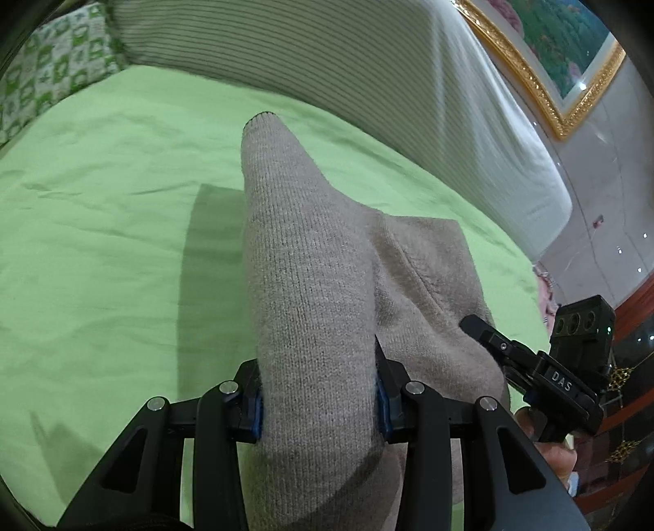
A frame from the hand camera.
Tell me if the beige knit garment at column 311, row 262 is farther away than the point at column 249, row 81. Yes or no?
no

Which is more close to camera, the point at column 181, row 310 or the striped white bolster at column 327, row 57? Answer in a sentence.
When the point at column 181, row 310 and the striped white bolster at column 327, row 57 are compared by distance to the camera, the closer is the point at column 181, row 310.

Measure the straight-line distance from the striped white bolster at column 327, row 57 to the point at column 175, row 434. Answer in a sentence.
The distance from the striped white bolster at column 327, row 57 to the point at column 175, row 434 is 46.7 cm.

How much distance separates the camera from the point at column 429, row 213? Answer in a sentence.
The scene depth at the point at column 429, row 213 is 43.6 cm.

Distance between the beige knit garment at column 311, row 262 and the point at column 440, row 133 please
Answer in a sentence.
The beige knit garment at column 311, row 262 and the point at column 440, row 133 are 47.6 cm apart.

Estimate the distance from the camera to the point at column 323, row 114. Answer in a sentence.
The point at column 323, row 114 lies at roughly 36.7 cm from the camera.

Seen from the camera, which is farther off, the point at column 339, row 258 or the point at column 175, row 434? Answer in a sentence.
Comparing how far the point at column 339, row 258 and the point at column 175, row 434 are from the camera, the farther is the point at column 339, row 258.

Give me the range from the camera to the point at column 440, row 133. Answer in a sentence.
The z-distance from the camera to the point at column 440, row 133 is 41.0 cm.

